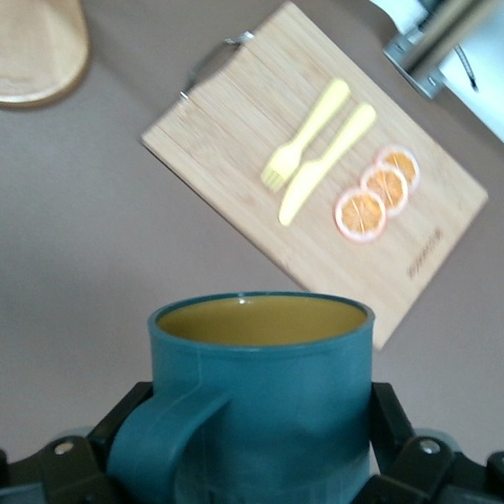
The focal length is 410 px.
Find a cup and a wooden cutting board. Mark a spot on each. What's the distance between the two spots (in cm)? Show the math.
Cup: pixel (254, 417), depth: about 11.0 cm
Wooden cutting board: pixel (216, 139), depth: about 41.8 cm
Difference in the image plane: about 17.7 cm
Depth difference = 41.8 - 11.0 = 30.8 cm
Straight-line distance = sqrt(difference in the image plane^2 + depth difference^2) = sqrt(17.7^2 + 30.8^2) = 35.5 cm
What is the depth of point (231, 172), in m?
0.42
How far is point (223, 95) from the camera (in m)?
0.43
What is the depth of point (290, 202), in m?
0.43
